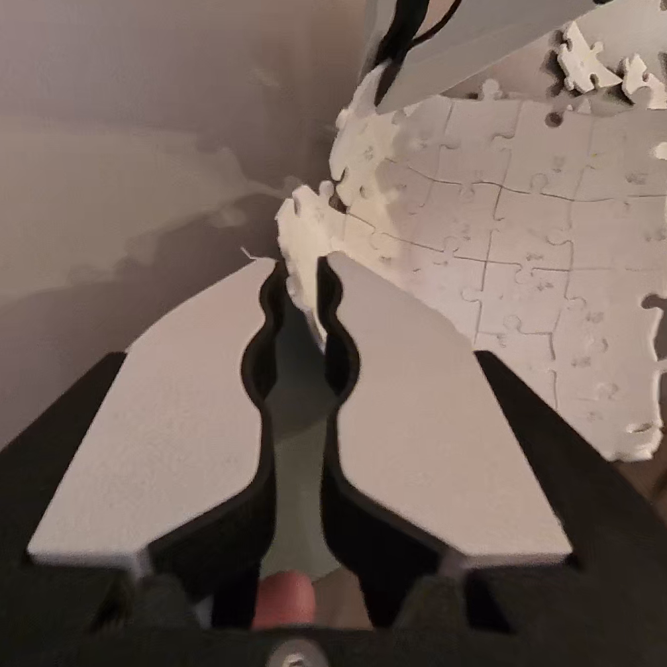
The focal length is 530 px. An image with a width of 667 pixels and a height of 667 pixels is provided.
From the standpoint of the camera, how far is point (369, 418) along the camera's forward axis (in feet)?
0.269

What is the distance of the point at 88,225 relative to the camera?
0.139m

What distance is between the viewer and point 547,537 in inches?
2.67

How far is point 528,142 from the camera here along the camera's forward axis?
17.2 centimetres

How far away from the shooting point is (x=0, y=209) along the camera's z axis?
128 millimetres

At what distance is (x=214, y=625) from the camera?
6.09 inches

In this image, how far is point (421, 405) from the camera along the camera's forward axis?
8.4 cm

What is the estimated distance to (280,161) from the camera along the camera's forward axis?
170 mm

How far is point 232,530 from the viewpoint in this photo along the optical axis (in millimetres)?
70
